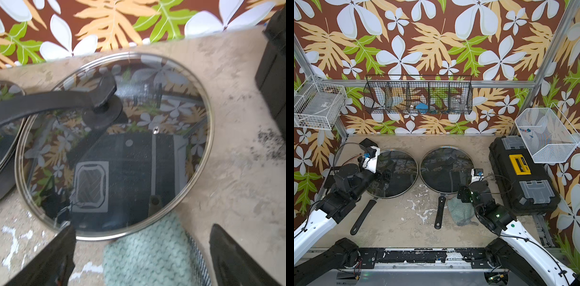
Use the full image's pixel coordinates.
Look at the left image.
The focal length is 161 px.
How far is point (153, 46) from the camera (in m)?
0.479
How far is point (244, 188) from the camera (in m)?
0.250
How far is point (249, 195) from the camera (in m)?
0.245
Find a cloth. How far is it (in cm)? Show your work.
Pixel: (148, 254)
Endpoints: (104, 249), (191, 249)
Span in the image = 191 - 104 = 87 px
Physical span ≈ 12.3 cm
Distance from the camera = focal length × physical span / span in the image = 161 × 12.3 / 87 = 22.8 cm
